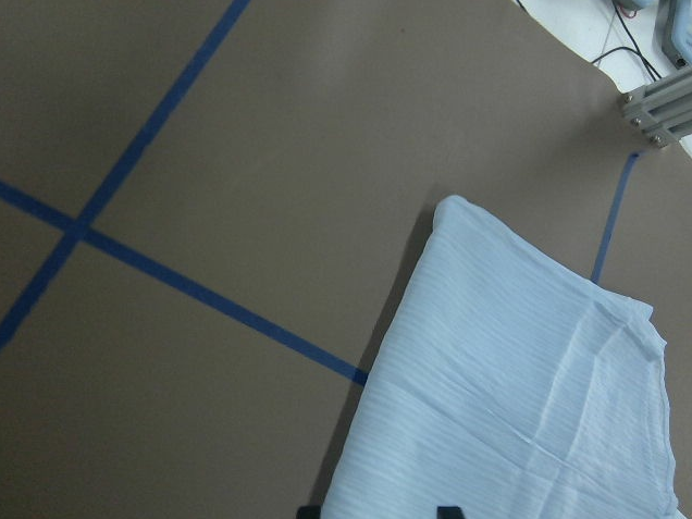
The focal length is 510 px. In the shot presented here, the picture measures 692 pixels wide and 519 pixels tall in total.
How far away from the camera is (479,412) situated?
0.404 metres

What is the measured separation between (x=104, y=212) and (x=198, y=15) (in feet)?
0.525

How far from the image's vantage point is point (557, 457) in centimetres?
42.8

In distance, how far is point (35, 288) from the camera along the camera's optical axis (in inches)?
11.58

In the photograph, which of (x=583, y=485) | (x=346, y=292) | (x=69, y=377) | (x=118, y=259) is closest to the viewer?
(x=69, y=377)

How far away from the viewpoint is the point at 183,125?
0.346 meters

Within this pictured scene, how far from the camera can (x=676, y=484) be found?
485 millimetres

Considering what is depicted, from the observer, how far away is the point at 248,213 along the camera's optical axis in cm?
35.4

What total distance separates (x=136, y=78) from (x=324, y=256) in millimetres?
175

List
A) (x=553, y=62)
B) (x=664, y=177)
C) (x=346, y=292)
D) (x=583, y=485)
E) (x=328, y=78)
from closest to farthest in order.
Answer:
(x=346, y=292), (x=328, y=78), (x=583, y=485), (x=553, y=62), (x=664, y=177)

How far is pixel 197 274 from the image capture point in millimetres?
333

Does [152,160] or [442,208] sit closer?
[152,160]

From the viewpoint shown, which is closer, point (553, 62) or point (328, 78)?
point (328, 78)

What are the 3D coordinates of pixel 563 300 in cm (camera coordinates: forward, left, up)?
(46.1, -19.8, -3.8)

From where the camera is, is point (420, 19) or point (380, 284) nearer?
point (380, 284)

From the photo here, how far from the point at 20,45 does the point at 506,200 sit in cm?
38.2

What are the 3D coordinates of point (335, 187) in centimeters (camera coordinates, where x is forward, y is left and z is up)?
(38.6, 0.8, 5.5)

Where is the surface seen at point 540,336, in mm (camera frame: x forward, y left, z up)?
(442, -170, -68)

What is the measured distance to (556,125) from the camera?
49.6 centimetres

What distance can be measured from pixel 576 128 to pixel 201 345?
41.4 cm

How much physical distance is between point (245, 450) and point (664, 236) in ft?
1.571

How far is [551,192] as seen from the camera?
47.8 cm

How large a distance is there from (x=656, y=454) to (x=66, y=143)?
0.560 meters
